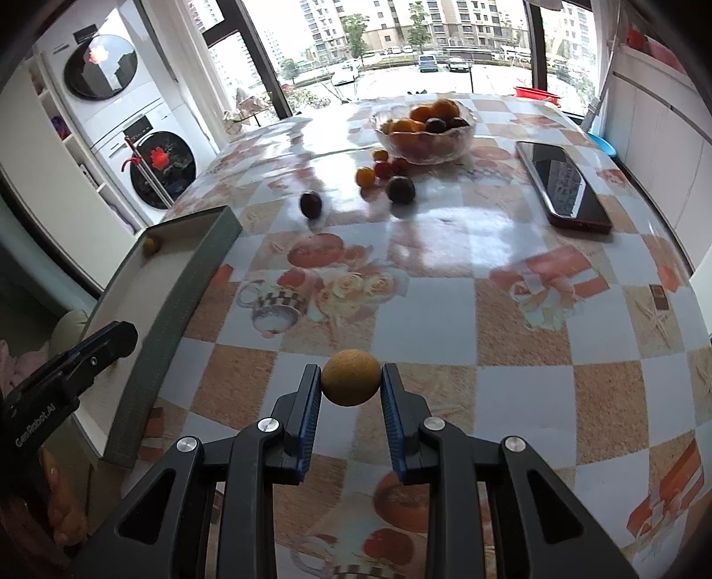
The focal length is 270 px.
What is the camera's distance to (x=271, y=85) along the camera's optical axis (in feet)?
4.400

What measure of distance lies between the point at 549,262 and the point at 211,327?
286mm

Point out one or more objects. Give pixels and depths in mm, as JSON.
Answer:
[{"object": "tan-yellow round fruit", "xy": [352, 377], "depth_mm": 106}, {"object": "phone", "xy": [563, 187], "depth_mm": 193}]

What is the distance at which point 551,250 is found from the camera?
0.172 meters

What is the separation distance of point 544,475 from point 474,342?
11.2cm

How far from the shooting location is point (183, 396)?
187 mm

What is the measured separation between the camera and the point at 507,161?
0.248m

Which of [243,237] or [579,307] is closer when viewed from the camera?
[579,307]

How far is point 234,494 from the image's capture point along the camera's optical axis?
4.7cm

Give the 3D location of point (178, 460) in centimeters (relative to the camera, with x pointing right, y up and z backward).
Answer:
(-4.6, -4.2, -5.4)

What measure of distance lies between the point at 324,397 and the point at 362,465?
1.91 inches

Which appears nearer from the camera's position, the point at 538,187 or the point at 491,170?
the point at 538,187

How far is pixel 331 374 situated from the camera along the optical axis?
0.108 m

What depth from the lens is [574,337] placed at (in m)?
0.132

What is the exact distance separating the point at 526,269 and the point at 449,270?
0.061 meters

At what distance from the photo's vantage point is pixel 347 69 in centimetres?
244.0

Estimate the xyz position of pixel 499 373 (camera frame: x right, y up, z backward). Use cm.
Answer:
(8.8, -4.0, -13.9)

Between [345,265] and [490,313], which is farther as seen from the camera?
[345,265]
